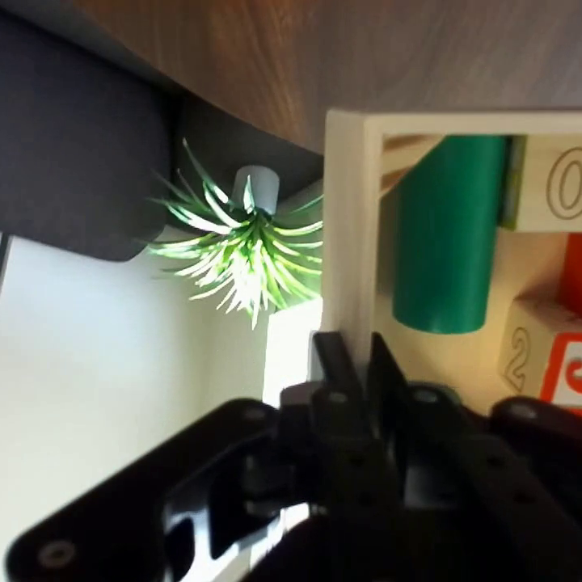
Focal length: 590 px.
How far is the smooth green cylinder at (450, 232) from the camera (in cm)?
17.5
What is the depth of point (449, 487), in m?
0.10
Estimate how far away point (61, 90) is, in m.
1.15
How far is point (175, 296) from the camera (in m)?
1.44
